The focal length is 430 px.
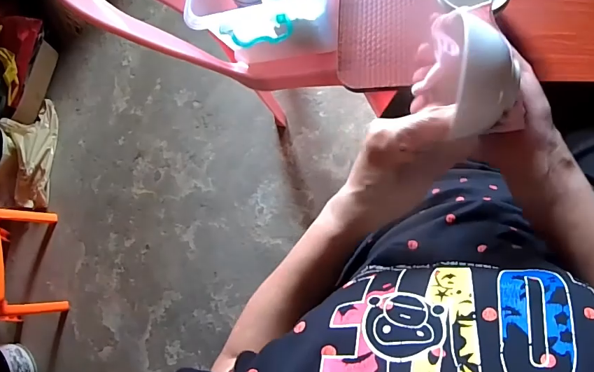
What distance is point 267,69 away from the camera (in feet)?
2.510

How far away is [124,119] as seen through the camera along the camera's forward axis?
1.425 m

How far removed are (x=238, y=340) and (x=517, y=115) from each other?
328mm

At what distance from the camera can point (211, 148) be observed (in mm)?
1268

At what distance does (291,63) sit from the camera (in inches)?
29.02

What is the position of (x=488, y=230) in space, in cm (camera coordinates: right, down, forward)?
(18.0, 4.4, 37.8)

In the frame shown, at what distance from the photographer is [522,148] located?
0.304 m

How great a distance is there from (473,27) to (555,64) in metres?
0.321

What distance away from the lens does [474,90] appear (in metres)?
0.262

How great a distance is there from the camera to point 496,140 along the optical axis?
1.038ft

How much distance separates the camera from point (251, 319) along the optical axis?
40.1 centimetres

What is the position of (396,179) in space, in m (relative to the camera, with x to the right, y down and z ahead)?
(0.074, -0.005, 0.313)

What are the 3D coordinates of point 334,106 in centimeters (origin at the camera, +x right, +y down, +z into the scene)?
(10.1, -21.9, 117.3)

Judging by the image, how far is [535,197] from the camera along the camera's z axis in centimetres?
30.3
